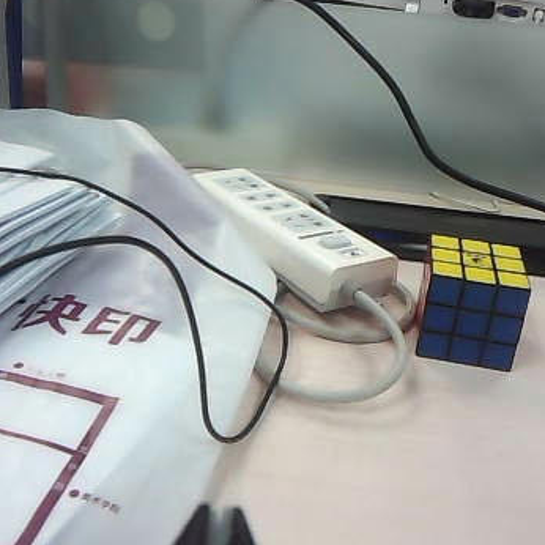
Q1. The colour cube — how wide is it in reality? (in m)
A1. A gripper closing on the colour cube needs an opening of about 0.06 m.

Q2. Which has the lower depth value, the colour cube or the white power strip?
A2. Between the colour cube and the white power strip, the one closer to the camera is the colour cube.

